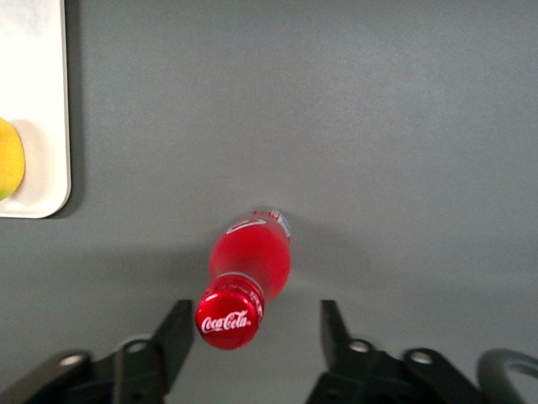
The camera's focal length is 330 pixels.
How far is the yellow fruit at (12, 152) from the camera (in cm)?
29.6
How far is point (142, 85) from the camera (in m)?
0.299
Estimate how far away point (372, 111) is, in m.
0.295
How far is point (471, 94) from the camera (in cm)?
29.1
